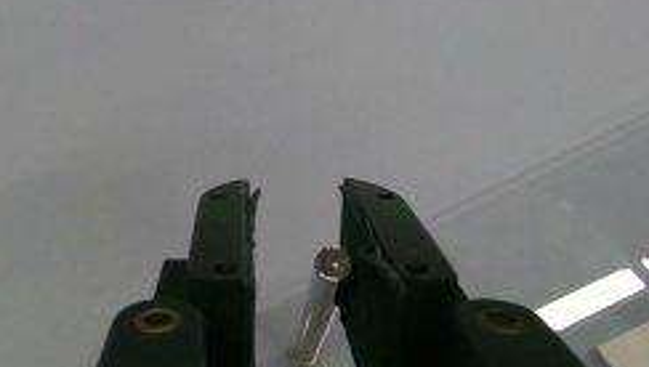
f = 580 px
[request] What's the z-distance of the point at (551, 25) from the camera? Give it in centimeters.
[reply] about 20.7 centimeters
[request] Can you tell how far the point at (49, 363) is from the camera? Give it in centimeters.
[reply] about 13.9 centimeters
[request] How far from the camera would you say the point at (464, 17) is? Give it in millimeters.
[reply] about 203 millimeters
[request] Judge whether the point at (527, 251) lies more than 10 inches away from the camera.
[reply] no
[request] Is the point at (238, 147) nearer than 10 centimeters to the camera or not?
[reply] no
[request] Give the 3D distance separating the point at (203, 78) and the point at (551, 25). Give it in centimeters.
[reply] about 11.8 centimeters
